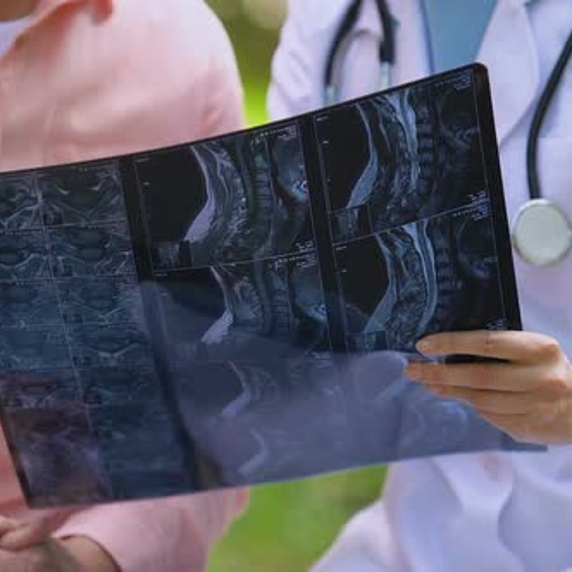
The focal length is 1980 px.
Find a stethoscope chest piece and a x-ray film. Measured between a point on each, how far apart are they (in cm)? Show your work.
Stethoscope chest piece: pixel (541, 233), depth ≈ 145.6 cm
X-ray film: pixel (240, 298), depth ≈ 138.3 cm
Offset across the image ≈ 22.6 cm
Depth offset = 145.6 - 138.3 = 7.3 cm
Straight-line distance = sqrt(offset across the image^2 + depth offset^2) = sqrt(22.6^2 + 7.3^2) = 23.7 cm
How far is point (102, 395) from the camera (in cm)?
145.0
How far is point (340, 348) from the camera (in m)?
1.385
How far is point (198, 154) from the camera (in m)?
1.364
